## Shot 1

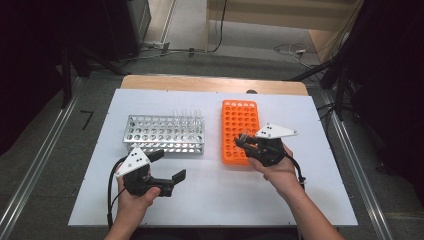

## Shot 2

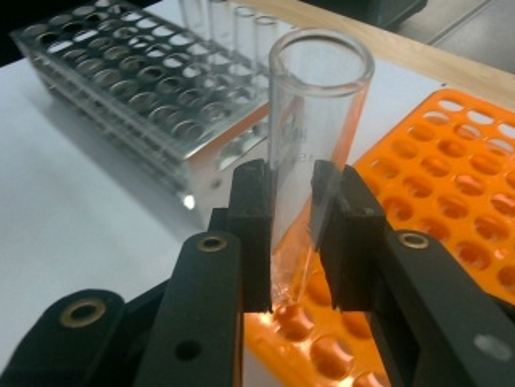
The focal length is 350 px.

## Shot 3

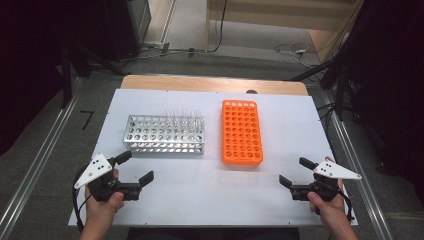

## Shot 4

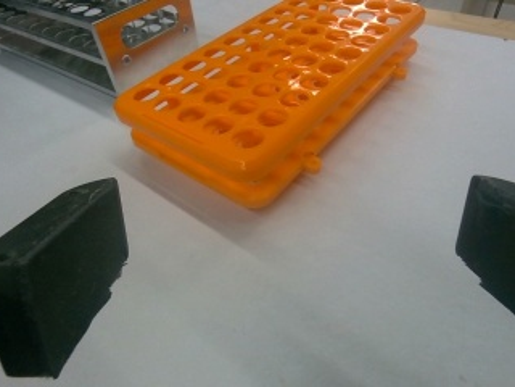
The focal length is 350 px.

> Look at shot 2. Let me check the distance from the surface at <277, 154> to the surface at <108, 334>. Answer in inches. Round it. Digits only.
2
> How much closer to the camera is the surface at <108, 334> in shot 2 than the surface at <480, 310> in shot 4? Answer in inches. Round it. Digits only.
4
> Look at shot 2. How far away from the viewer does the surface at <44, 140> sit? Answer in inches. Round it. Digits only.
13
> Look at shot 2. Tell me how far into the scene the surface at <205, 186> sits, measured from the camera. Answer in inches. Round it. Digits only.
9
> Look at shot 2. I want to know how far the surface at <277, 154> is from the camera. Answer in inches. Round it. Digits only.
3
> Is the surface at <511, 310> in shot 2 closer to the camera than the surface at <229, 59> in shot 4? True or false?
True.
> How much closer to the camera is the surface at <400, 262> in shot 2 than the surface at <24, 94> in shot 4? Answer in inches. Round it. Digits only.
11
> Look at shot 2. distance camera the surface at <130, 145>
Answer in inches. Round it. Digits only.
10
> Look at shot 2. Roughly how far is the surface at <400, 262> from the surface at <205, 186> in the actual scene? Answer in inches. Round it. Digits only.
7
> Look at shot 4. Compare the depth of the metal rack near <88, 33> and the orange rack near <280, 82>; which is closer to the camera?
orange rack
